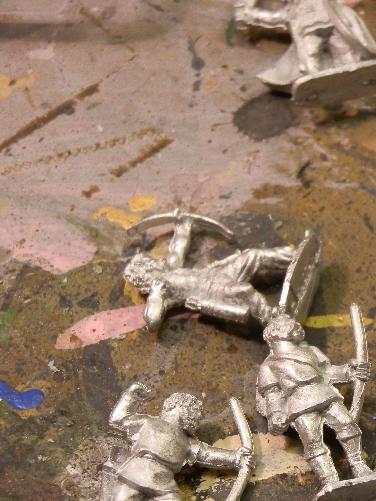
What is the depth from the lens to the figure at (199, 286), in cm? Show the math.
Edge pixels: (124, 269), (287, 267)
Real size across the view ~ 2.4 cm
Size in the image = sqrt((287 - 124)**2 + (269 - 267)**2) = 163 px
Focal length ~ 1450 px
Depth = focal length * real size / size in the image = 1450 * 2.4 / 163 = 21.3 cm
